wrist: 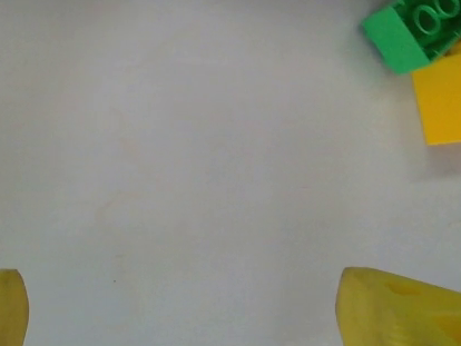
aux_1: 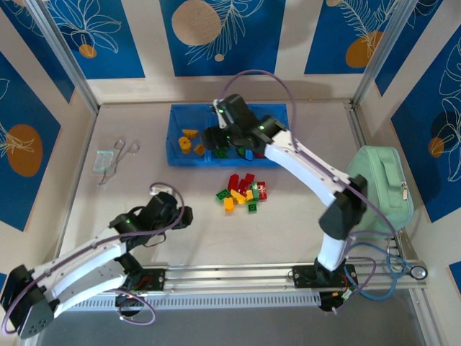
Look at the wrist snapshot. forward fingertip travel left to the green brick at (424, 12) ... 5 in
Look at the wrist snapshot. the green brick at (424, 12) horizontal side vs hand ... right
